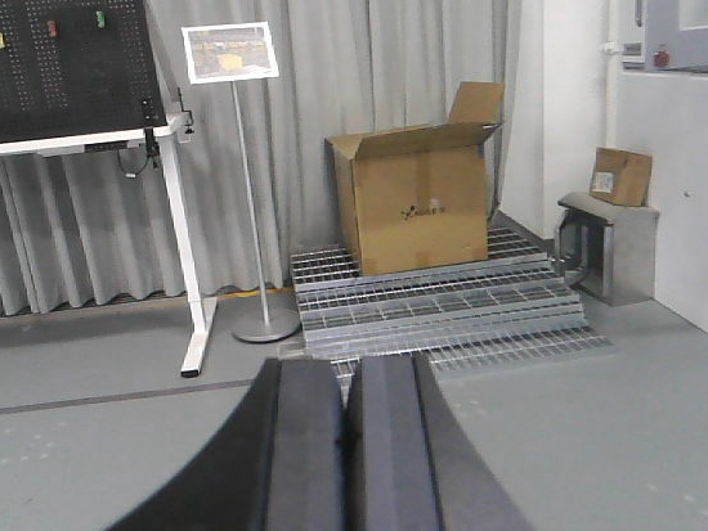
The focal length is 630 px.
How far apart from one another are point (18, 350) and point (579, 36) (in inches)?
102.51

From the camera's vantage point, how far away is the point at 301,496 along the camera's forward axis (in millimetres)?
82

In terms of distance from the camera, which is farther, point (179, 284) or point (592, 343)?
point (179, 284)

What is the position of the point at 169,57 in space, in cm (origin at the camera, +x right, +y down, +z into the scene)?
(-75.1, -84.9, 255.2)

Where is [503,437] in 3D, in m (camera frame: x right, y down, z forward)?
(0.401, 0.461, 1.737)

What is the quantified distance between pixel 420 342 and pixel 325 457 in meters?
2.12

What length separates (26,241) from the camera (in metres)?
2.67

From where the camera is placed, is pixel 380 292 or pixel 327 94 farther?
pixel 327 94

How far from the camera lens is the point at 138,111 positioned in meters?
1.96

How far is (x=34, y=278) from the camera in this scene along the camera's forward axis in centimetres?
271.8

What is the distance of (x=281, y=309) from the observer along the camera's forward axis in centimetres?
264.1

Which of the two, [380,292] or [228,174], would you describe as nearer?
[380,292]

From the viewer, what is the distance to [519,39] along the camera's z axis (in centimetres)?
271.1

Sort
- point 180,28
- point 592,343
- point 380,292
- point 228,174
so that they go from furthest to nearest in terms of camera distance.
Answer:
1. point 228,174
2. point 180,28
3. point 380,292
4. point 592,343

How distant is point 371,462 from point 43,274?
2.97 meters

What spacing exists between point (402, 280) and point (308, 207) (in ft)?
2.49

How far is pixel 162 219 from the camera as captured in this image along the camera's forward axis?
2737 millimetres

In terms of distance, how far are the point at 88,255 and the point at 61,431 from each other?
98.9 centimetres

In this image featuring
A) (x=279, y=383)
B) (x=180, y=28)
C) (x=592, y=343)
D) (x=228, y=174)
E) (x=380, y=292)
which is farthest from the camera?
(x=228, y=174)

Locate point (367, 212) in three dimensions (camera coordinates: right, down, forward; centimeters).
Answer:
(4.9, -19.0, 227.1)

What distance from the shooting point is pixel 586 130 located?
109.36 inches

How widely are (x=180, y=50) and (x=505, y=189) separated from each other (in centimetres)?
157.8

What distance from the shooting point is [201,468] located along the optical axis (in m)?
0.09
